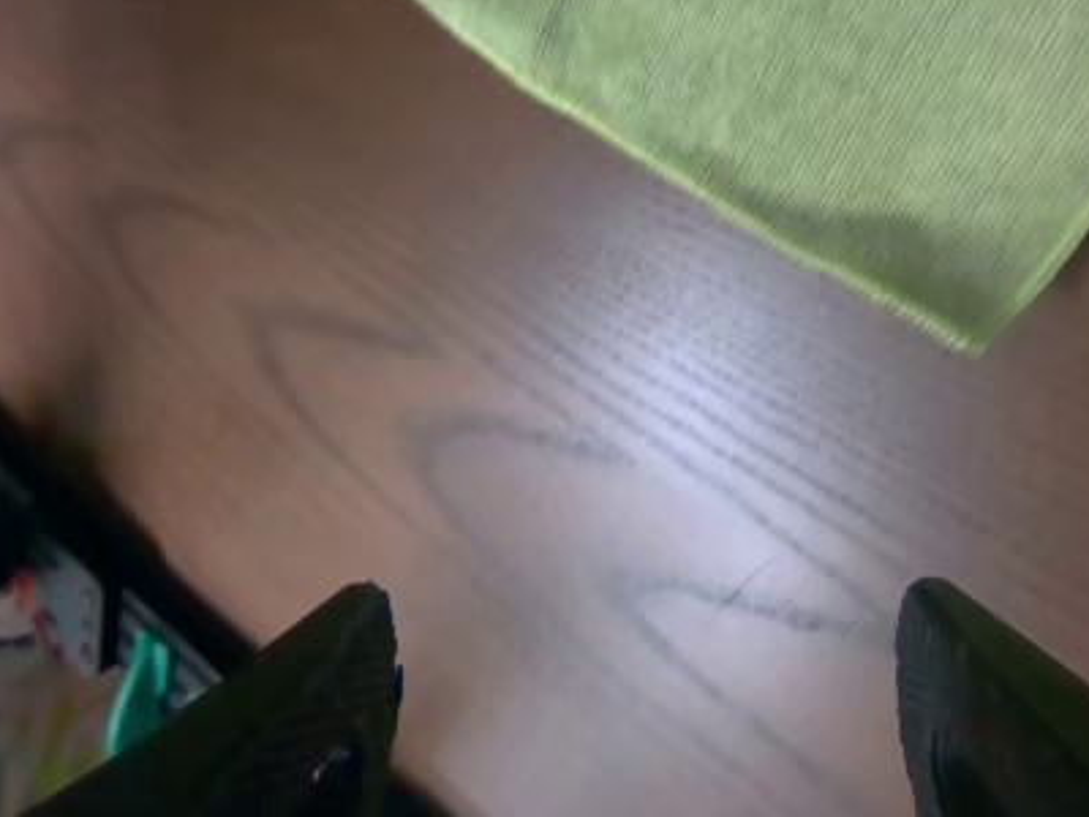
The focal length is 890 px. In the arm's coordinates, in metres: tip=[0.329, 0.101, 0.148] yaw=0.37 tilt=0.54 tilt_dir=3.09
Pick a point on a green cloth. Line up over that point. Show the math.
Green cloth: at (891, 28)
Where the gripper would land: (937, 339)
Offset right in the image ≈ -0.016 m
Offset up in the image ≈ 0.079 m
Image right, in the arm's axes = (cos(yaw), sin(yaw)) = (cos(0.37), sin(0.37)) = (0.932, 0.362)
Image up, in the arm's axes = (-sin(yaw), cos(yaw)) = (-0.362, 0.932)
Move = offset right × image right + offset up × image up = -0.016 × (0.932, 0.362) + 0.079 × (-0.362, 0.932) = (-0.044, 0.068) m
Target = tip + move = (0.329, 0.101) + (-0.044, 0.068) = (0.285, 0.169) m
Distance to move = √((-0.044)² + 0.068²) = 0.081 m
Lined up before the move (within 0.02 m)? 0.081 ≥ 0.02, so no
